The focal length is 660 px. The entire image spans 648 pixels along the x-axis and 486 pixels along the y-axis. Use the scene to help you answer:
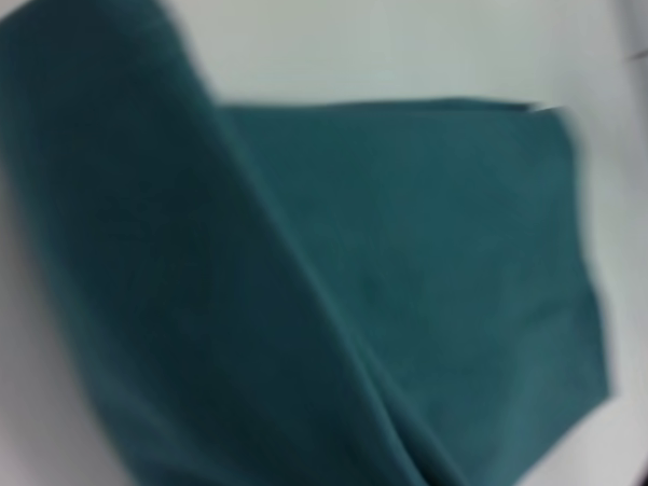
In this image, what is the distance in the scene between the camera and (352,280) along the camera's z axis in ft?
1.053

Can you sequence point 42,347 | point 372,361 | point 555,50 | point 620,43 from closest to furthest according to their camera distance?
point 42,347 < point 372,361 < point 555,50 < point 620,43

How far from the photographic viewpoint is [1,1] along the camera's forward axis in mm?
222

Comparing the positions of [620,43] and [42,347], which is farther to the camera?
[620,43]

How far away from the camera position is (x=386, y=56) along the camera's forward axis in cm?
39.4

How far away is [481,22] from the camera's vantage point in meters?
0.503

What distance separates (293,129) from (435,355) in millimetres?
145

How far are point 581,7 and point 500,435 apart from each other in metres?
0.488

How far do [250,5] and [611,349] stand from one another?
41.1 cm

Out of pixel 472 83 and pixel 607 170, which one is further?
pixel 607 170

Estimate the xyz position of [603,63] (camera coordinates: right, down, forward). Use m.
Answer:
(0.292, -0.189, 0.697)

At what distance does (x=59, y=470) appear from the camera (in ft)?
0.670

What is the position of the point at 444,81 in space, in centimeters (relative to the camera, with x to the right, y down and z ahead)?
(8.0, -10.8, 44.1)

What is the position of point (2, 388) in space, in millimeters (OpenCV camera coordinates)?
(-96, 44, 198)

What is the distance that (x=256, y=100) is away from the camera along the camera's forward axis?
301 mm

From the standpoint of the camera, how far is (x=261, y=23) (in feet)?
1.039

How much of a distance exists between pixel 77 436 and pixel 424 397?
187 millimetres

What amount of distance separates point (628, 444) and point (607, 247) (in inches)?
6.71

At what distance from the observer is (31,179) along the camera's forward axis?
8.44 inches

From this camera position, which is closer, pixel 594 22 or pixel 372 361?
pixel 372 361

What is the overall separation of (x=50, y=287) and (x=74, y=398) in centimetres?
3.7

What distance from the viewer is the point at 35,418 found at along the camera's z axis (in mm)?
203

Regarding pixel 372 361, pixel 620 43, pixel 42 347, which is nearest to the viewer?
pixel 42 347
